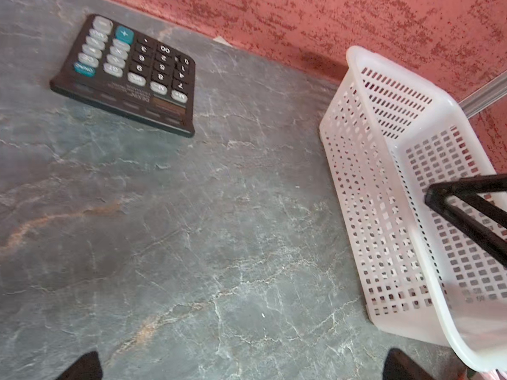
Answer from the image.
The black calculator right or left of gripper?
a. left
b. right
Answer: a. left
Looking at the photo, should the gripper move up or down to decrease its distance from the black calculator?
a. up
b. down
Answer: a. up
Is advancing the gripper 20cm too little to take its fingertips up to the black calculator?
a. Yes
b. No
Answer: a. Yes
